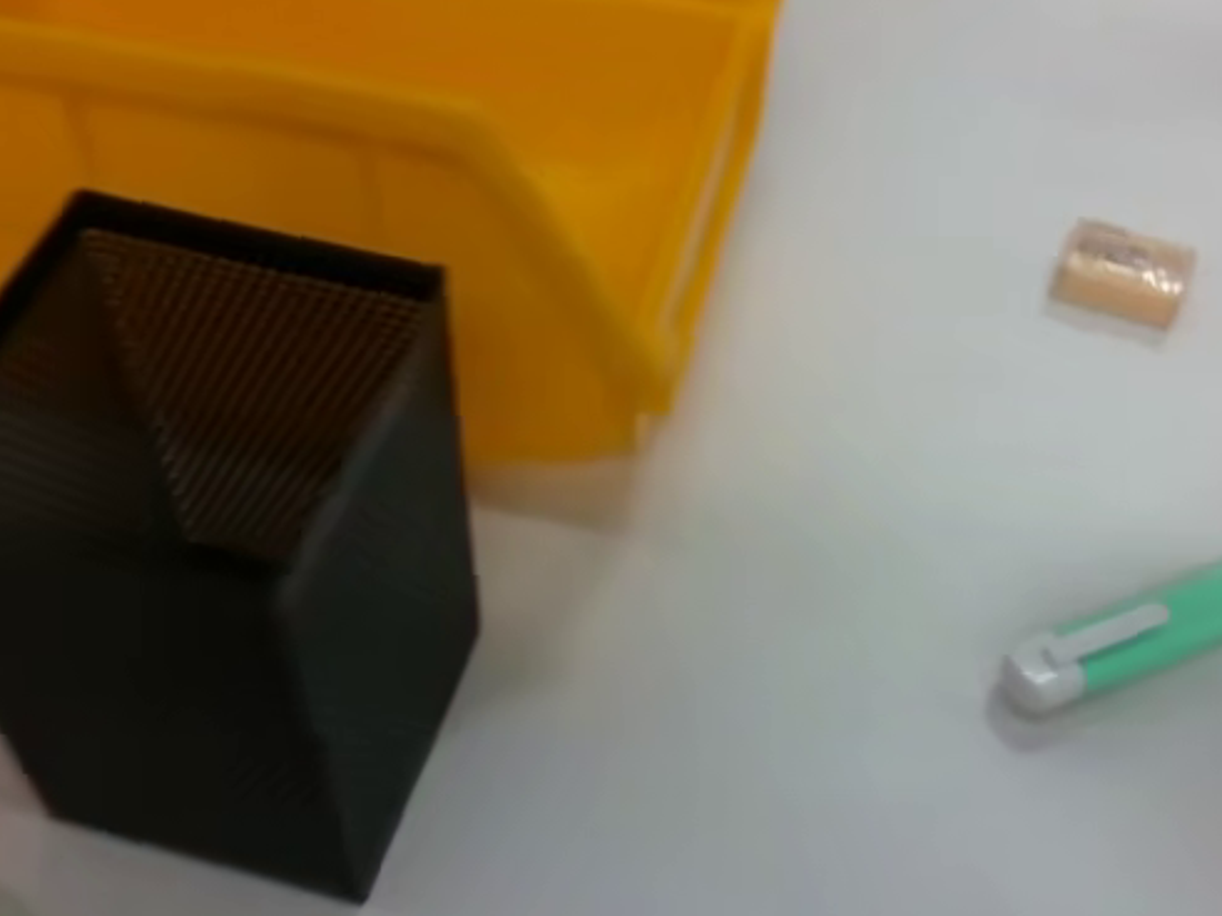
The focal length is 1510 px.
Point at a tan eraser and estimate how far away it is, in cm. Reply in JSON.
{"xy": [1123, 275], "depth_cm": 40.5}
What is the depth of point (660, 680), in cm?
34.2
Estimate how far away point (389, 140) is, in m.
0.29
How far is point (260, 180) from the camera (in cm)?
30.7
